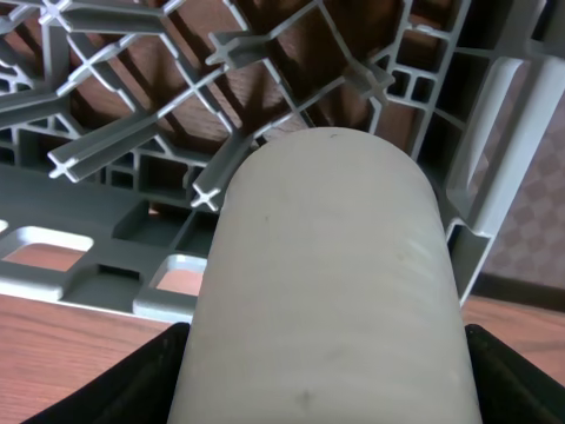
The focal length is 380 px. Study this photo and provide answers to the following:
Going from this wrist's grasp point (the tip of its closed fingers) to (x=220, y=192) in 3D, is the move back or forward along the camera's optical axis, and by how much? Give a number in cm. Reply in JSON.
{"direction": "forward", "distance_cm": 6.0}

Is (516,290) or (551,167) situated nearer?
(551,167)

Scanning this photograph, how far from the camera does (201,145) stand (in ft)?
0.770

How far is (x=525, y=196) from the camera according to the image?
23.0cm

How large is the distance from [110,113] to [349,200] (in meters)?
0.194

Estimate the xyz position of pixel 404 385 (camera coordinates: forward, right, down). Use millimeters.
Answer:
(62, 21, 29)

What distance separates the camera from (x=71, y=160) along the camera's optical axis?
14.9cm

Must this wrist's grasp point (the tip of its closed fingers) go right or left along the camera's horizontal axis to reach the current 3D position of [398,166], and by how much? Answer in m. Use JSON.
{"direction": "right", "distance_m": 0.023}

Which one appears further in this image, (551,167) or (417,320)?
(551,167)

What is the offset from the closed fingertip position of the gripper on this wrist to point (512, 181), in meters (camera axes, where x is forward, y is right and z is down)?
(0.035, 0.074, -0.045)

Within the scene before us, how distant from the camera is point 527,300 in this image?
0.840 feet

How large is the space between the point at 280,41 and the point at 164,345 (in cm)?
17.3

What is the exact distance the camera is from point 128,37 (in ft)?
0.662

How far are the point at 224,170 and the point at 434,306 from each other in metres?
0.116

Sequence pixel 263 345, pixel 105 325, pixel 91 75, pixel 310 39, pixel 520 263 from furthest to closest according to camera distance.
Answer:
pixel 105 325
pixel 520 263
pixel 91 75
pixel 310 39
pixel 263 345

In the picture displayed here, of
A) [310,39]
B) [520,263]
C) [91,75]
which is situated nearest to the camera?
[310,39]

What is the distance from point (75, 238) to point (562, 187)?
280mm

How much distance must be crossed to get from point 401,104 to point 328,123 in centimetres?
4.2

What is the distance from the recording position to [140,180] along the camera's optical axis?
234 mm

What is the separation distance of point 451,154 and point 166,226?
0.162 m

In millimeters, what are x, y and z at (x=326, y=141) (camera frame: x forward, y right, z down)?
(100, 12, -18)

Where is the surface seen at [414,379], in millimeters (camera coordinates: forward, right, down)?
(64, 23, 29)

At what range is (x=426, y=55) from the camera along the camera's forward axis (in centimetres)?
19.7

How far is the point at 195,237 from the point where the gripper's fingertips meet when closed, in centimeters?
14.1

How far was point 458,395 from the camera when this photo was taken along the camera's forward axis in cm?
6.8

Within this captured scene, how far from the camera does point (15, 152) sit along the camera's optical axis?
0.232 metres

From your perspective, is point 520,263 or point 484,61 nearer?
point 484,61
